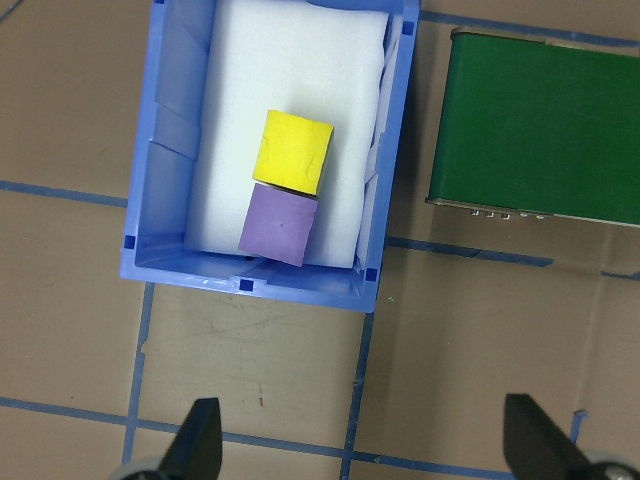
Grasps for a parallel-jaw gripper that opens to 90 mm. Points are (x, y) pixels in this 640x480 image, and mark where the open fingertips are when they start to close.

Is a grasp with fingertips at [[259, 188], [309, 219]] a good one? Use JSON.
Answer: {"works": false, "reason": "too_narrow"}

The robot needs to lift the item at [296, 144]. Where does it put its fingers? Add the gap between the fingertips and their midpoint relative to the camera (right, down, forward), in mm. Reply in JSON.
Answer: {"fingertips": [[246, 181], [331, 199]], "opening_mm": 82, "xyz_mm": [-33, -47, 434]}

